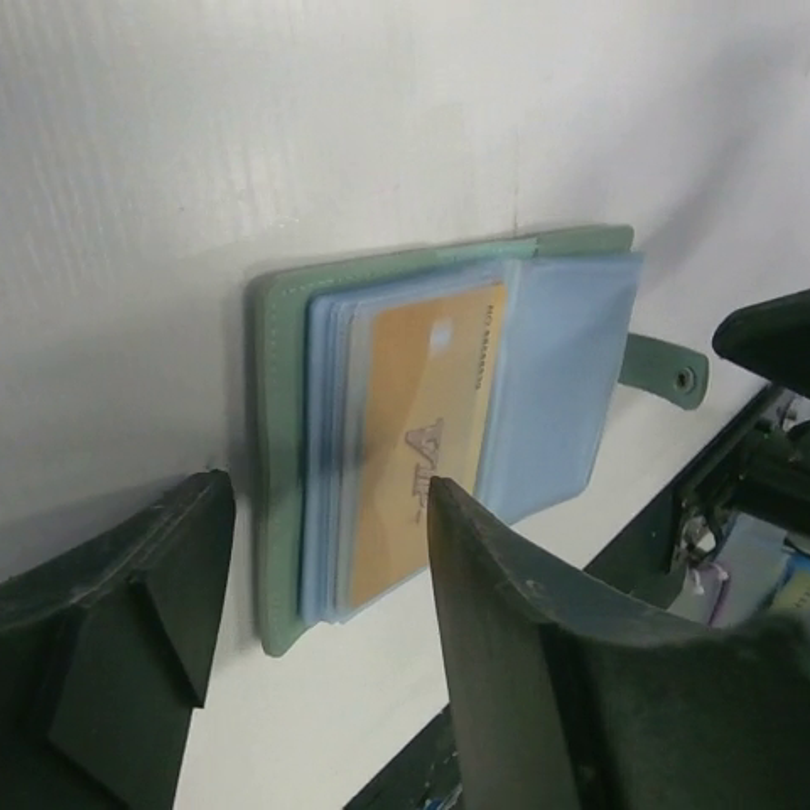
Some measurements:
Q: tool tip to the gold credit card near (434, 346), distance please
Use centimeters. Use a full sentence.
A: The Euclidean distance from the gripper fingertips to the gold credit card is 4.8cm.
